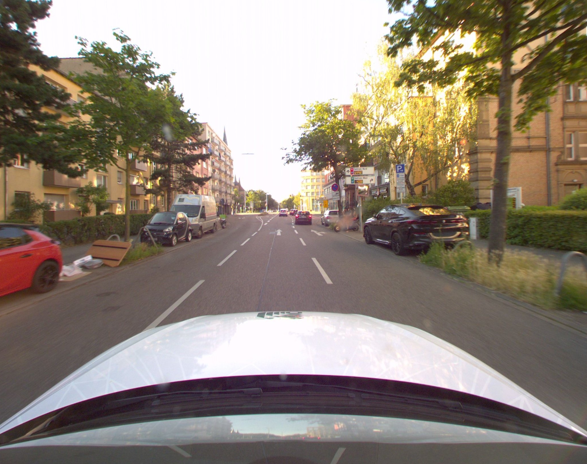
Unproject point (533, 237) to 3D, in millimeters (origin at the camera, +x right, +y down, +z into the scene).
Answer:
(8376, 135, 10314)

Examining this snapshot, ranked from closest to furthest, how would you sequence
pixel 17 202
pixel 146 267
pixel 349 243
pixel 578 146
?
pixel 146 267 → pixel 349 243 → pixel 17 202 → pixel 578 146

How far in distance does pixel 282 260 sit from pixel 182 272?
2.82m

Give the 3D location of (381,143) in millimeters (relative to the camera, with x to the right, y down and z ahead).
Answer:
(6076, -6114, 19315)

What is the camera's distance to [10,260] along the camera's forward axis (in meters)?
4.55

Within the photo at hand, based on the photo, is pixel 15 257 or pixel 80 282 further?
pixel 80 282

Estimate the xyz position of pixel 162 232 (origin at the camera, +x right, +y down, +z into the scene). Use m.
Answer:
(-5.80, 0.02, 11.78)

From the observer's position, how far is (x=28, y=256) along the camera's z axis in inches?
192

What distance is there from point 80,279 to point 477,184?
72.4ft

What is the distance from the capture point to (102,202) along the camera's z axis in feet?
68.0

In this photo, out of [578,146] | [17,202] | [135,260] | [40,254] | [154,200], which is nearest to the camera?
[40,254]

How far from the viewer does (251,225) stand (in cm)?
2774

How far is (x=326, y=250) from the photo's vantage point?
10.0 meters

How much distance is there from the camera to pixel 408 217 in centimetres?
883

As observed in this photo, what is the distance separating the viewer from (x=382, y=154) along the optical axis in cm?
2023

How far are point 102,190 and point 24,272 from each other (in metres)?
19.7

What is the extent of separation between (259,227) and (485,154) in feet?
57.8

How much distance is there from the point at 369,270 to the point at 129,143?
7940 millimetres

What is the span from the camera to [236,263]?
7828 millimetres

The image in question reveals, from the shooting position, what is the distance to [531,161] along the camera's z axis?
752 inches

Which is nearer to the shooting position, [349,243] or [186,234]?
[349,243]

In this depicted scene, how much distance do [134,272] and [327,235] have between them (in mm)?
10462
